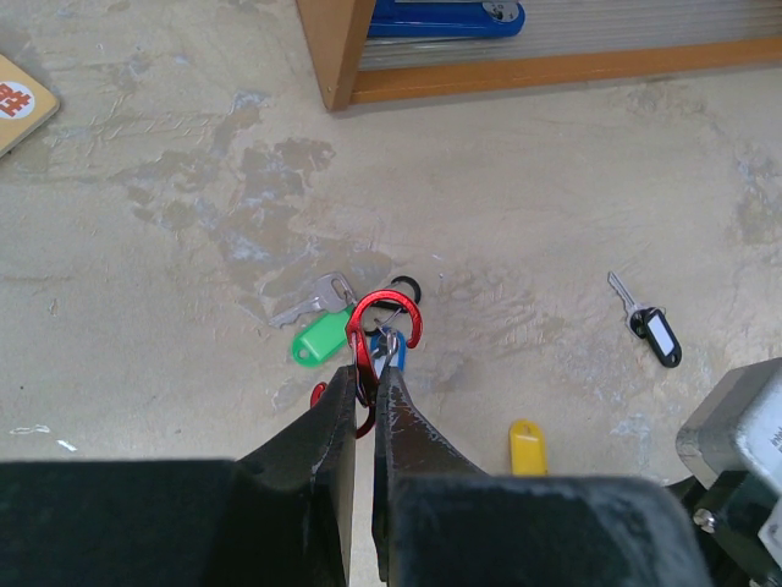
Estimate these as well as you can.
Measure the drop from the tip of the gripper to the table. 5.6 inches.
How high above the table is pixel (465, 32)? 0.6 inches.
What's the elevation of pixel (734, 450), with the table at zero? 7.5 inches.
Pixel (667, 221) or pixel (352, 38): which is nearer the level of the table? Pixel (667, 221).
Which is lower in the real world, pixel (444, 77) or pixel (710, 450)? Pixel (444, 77).
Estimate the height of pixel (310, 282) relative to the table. 0.0 inches.
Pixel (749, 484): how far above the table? 7.6 inches.
